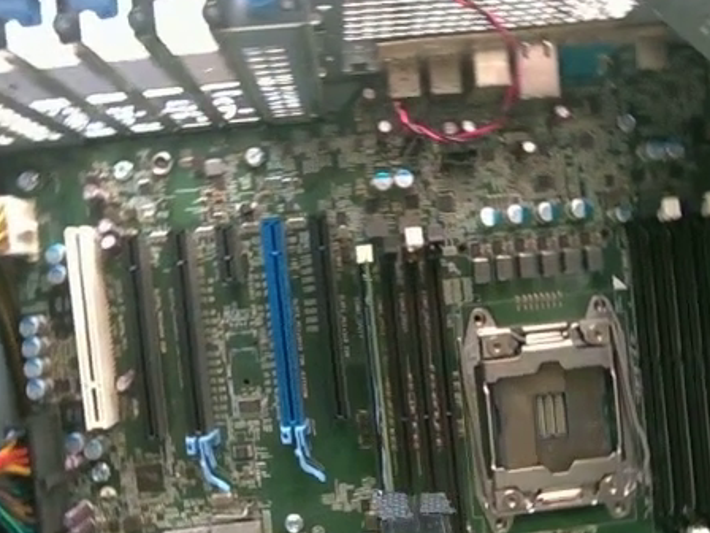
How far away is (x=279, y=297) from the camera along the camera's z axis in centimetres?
27.7

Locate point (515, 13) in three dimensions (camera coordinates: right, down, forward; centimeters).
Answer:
(6.1, -9.6, 23.5)

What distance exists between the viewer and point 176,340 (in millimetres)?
283

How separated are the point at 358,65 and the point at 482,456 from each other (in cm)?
17.9

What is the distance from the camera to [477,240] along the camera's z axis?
11.20 inches

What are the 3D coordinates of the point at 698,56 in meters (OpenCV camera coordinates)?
(0.162, -0.099, 0.288)

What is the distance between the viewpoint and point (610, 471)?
277 millimetres

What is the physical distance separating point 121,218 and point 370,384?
0.13 m

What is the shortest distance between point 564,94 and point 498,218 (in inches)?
2.61

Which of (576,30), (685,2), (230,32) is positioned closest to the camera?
(230,32)

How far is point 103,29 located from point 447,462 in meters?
0.22

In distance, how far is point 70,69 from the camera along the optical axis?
0.20 meters

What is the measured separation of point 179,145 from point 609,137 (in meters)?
0.20

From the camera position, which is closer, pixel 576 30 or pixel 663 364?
pixel 576 30

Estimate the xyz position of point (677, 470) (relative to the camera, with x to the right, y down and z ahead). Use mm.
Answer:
(149, 94, 278)

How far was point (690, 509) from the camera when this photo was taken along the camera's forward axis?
0.28 meters

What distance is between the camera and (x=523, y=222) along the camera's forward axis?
28.4 centimetres

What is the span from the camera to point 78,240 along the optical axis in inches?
10.62

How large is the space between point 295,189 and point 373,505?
0.485 feet

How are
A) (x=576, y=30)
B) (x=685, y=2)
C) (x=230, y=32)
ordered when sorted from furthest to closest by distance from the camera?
(x=576, y=30)
(x=685, y=2)
(x=230, y=32)

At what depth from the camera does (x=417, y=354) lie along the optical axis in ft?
0.92

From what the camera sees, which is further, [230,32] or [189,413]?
[189,413]
